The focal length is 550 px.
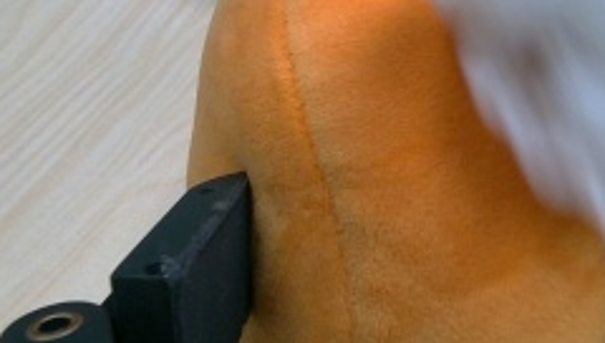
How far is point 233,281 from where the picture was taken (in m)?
0.083

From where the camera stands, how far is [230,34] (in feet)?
0.295

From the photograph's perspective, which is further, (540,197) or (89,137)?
(89,137)

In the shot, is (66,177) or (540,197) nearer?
(540,197)

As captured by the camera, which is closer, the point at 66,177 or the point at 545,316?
the point at 545,316

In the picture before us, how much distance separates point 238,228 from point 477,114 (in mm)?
39

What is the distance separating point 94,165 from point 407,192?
0.568 ft

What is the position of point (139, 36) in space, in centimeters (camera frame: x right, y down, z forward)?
(-7.6, -6.4, 27.4)

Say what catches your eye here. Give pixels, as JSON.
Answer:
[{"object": "tissue", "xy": [581, 59]}]

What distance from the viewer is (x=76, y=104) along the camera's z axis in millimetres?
244

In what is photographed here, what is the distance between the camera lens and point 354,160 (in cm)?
7.6

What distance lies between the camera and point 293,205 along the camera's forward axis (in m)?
0.082

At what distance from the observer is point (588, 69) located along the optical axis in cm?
7.0

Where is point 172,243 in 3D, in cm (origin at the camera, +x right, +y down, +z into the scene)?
(-1.6, 0.9, 7.3)

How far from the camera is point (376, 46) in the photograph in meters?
0.077

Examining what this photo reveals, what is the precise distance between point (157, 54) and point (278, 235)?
7.93 inches

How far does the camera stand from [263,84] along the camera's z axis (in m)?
0.082

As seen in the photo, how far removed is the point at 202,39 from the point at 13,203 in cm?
11.1
